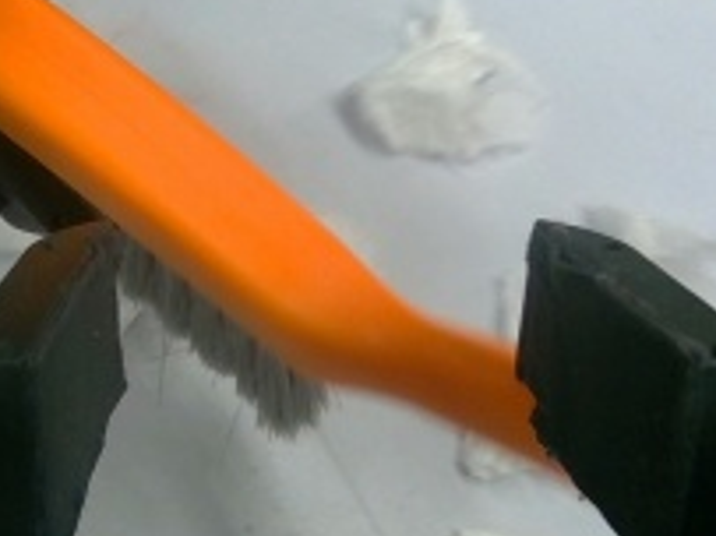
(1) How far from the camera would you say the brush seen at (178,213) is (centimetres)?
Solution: 10.0
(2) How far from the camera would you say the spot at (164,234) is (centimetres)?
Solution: 10.1
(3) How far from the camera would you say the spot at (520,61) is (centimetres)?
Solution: 32.3
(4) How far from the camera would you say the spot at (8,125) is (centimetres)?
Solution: 10.0
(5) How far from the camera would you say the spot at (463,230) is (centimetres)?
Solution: 28.1
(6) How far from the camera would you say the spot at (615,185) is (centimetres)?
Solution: 30.8
